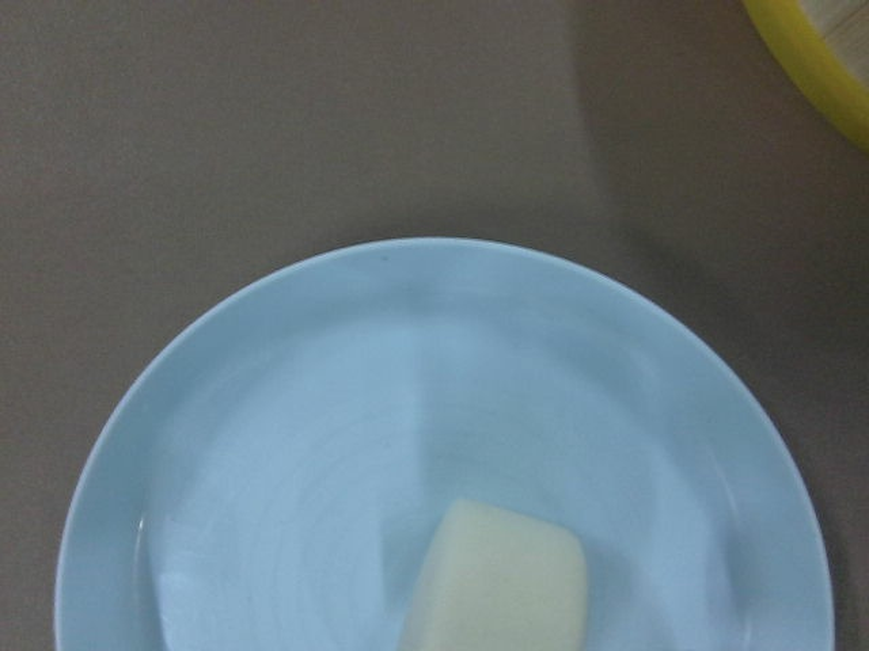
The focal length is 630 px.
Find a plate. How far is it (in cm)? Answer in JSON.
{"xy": [340, 380], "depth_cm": 16.8}
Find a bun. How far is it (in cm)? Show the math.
Pixel: (503, 577)
Edges: (420, 575), (587, 575)
Size in the image = 587 - 420 = 167 px
Actual size ≈ 3.9 cm
Distance = focal length · actual size / size in the image = 630 · 3.9 / 167 = 14.7 cm
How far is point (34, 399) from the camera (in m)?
0.18
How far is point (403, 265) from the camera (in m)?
0.15
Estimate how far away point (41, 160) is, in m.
0.18
